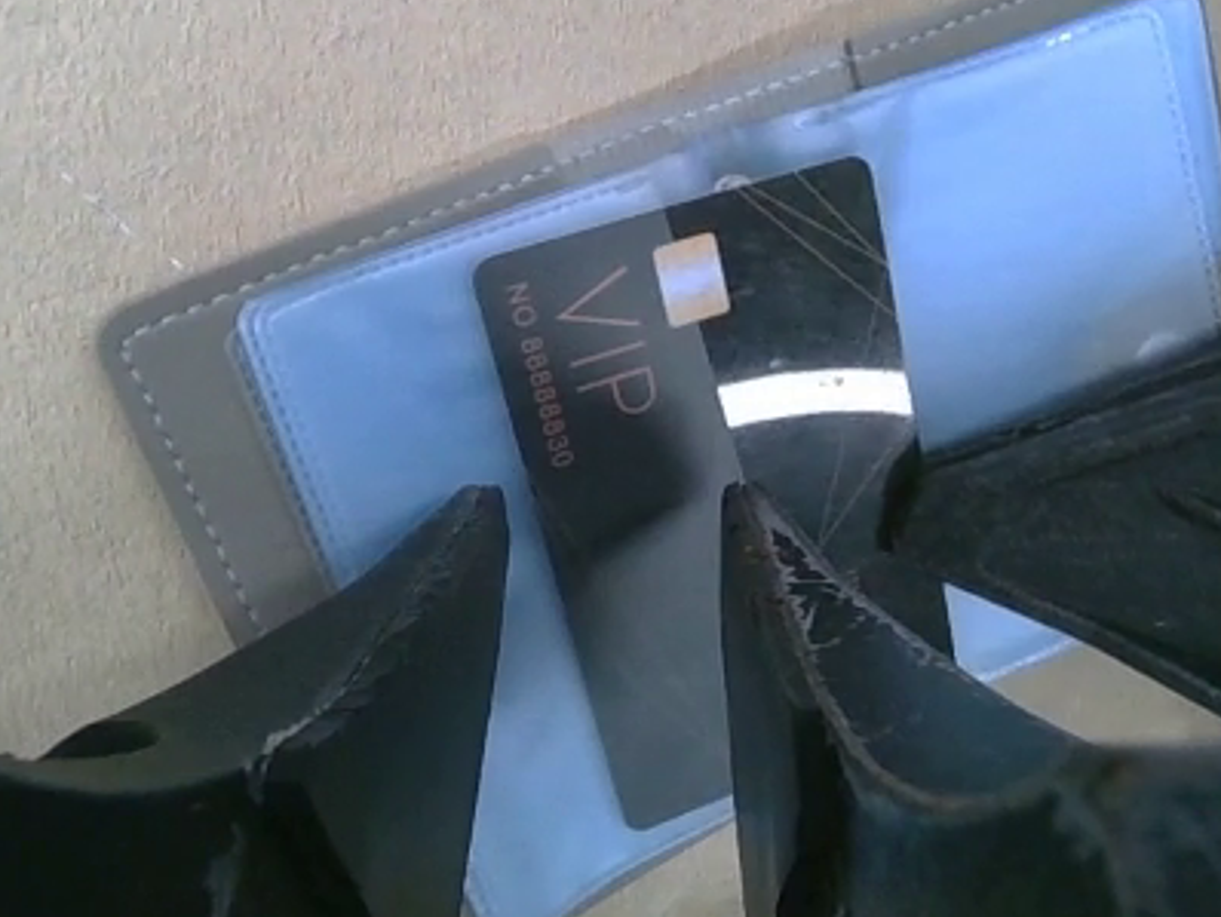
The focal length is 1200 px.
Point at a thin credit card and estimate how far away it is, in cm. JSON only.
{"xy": [691, 348], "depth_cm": 15.6}
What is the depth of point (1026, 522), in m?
0.16
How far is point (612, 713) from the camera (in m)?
0.16
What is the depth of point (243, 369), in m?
0.14
